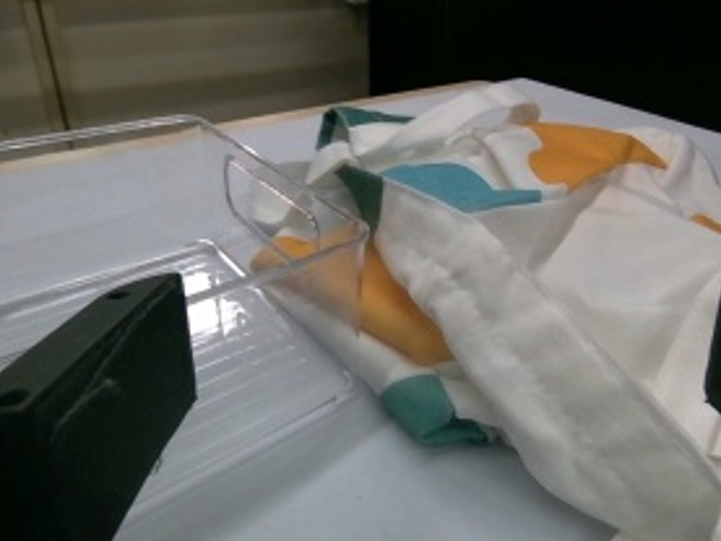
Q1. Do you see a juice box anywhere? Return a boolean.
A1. false

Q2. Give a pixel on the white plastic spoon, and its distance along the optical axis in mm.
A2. I don't see the white plastic spoon anywhere in the frame.

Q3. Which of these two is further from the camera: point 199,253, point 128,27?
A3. point 128,27

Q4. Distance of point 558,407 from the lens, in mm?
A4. 179 mm

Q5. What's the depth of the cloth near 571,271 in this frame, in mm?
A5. 255 mm

